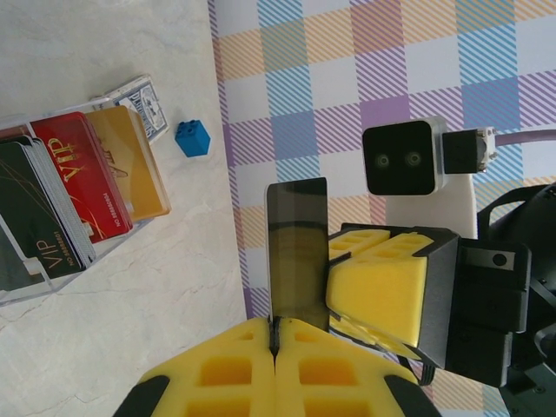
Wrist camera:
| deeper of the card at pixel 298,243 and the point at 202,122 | the point at 202,122 |
